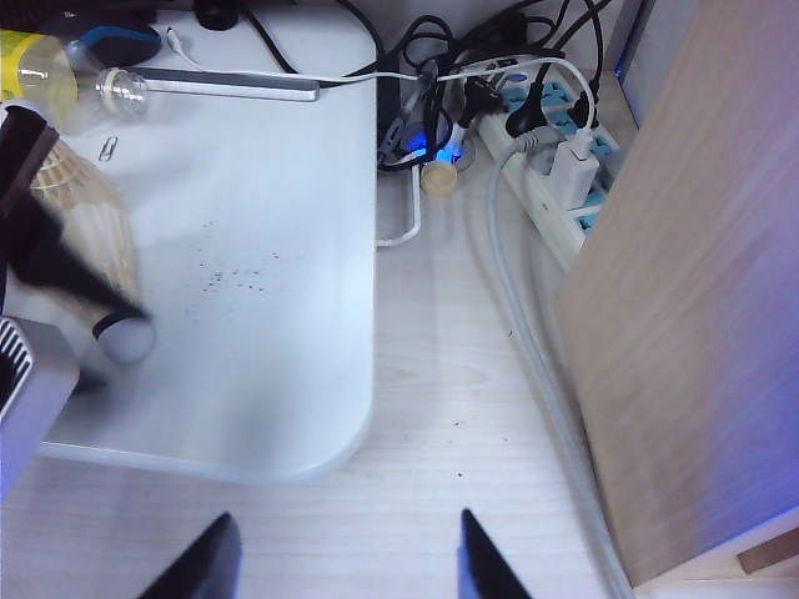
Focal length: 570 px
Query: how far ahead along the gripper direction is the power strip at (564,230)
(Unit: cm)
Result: about 34.1 centimeters
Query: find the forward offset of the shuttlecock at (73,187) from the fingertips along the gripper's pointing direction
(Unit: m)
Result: about 0.252 meters
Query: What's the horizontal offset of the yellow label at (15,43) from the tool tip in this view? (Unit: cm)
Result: left 26.8 centimeters
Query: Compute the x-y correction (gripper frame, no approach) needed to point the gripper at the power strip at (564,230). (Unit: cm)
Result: right 12.4 centimeters and down 10.3 centimeters
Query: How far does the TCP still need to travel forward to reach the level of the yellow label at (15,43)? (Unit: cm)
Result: about 35.6 centimeters
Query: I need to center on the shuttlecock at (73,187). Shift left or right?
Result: left
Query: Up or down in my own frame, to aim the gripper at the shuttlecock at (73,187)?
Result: down
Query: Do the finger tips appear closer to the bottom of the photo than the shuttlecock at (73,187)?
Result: yes
